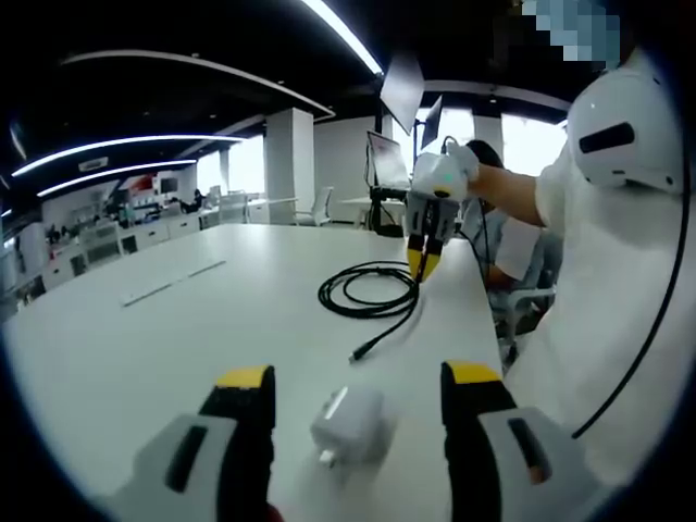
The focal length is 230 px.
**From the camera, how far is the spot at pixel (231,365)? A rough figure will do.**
About 19cm

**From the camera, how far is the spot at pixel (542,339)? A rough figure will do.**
About 18cm

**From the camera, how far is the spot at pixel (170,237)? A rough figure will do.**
About 184cm

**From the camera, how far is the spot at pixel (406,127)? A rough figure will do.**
About 98cm

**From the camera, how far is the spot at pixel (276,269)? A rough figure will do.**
About 47cm

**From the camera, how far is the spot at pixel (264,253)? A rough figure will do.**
About 57cm

